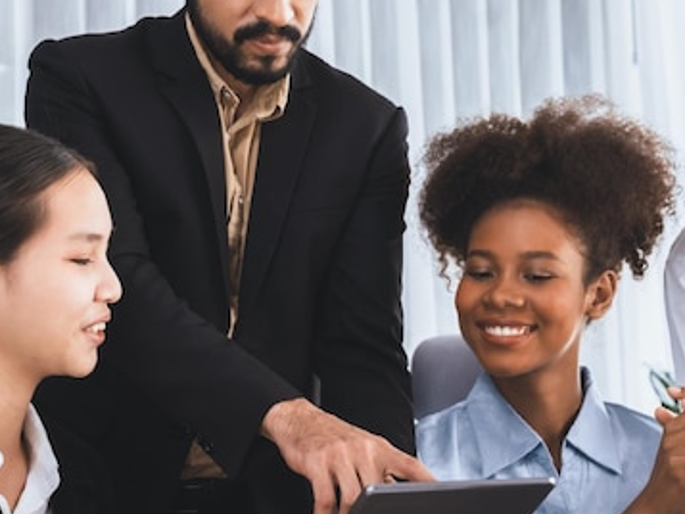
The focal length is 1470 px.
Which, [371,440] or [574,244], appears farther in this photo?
[574,244]

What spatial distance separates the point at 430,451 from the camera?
188cm

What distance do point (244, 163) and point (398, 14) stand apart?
1.84m

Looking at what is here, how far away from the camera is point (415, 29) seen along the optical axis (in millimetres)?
3563

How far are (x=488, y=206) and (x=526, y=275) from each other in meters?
0.13

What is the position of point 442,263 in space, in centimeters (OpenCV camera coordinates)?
(14, 1, 209)

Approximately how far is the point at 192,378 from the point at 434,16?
224 cm

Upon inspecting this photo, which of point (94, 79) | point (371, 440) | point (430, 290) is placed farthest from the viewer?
point (430, 290)

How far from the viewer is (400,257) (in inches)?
72.8

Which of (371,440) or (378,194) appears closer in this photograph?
(371,440)

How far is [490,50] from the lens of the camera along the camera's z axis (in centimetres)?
375

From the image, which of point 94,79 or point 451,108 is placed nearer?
point 94,79

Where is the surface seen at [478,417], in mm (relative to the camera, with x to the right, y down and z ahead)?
(172, 203, 1881)

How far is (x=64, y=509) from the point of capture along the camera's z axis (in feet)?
5.11

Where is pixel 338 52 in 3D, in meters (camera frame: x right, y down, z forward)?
(-0.01, -0.48, 3.47)

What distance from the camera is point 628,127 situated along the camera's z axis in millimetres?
2127

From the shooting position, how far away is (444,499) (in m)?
1.31

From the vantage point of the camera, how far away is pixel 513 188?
1972mm

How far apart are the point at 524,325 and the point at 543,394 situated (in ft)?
0.33

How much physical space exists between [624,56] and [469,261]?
6.99 ft

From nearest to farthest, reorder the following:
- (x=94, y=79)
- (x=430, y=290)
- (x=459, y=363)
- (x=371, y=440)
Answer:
(x=371, y=440) → (x=94, y=79) → (x=459, y=363) → (x=430, y=290)

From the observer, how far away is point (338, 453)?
137cm

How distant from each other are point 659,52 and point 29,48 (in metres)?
1.71
